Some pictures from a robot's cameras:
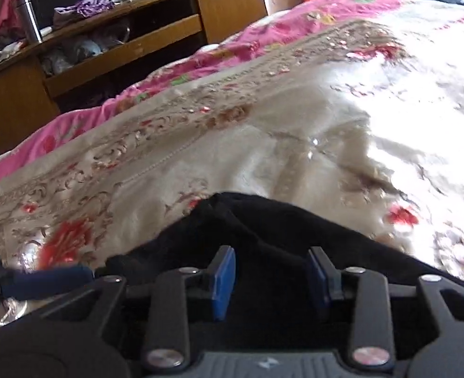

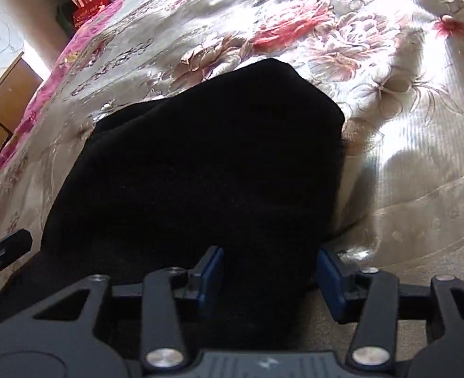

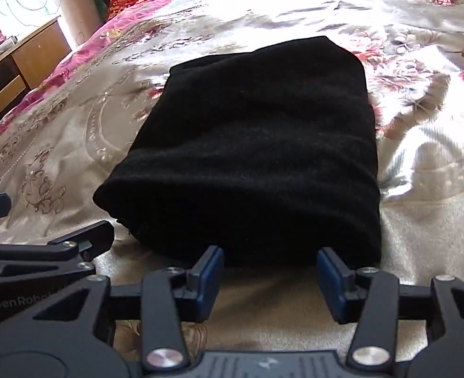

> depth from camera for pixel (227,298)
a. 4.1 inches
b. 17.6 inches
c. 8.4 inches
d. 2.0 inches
c
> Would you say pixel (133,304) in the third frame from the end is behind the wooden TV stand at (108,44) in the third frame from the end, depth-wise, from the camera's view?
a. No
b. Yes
a
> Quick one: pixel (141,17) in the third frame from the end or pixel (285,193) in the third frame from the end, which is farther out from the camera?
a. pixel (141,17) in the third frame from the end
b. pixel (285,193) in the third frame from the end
a
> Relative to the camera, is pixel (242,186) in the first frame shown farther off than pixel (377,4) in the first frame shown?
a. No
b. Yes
a
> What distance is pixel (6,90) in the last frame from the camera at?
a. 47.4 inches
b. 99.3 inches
a
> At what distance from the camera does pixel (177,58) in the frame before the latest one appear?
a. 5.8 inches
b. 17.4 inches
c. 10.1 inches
b
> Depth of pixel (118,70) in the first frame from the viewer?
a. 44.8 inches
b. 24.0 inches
a
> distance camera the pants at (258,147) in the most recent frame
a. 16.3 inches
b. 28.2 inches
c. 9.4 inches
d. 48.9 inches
c
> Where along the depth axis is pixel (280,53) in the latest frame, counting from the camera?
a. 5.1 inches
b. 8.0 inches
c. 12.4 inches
c
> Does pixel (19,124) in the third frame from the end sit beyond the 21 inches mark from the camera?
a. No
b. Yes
b
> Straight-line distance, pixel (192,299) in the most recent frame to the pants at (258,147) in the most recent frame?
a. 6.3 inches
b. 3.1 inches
a
